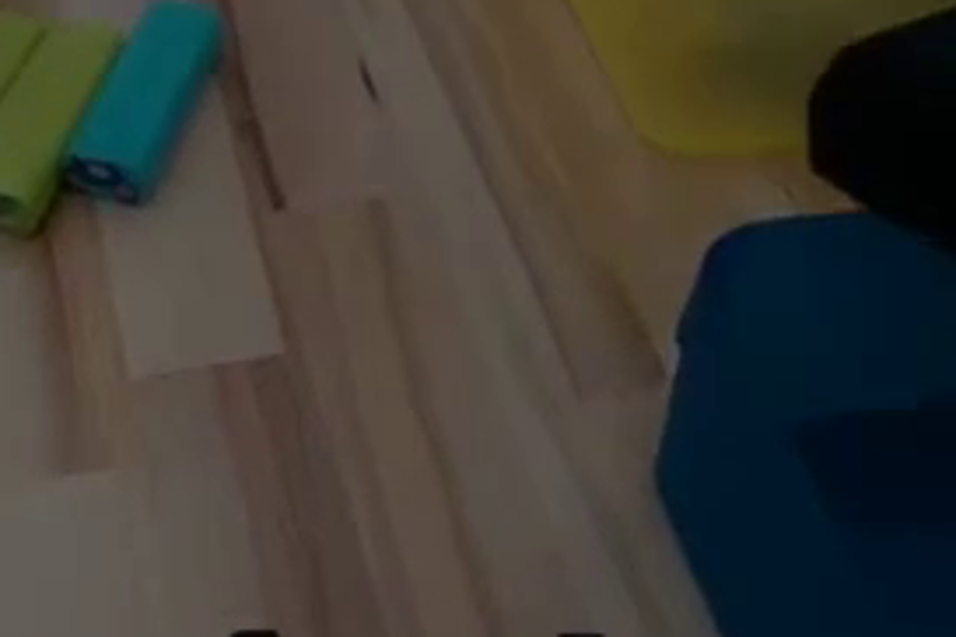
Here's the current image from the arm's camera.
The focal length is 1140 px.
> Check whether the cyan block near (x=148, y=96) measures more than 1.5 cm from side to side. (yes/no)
yes
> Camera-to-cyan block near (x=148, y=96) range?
about 33.1 cm
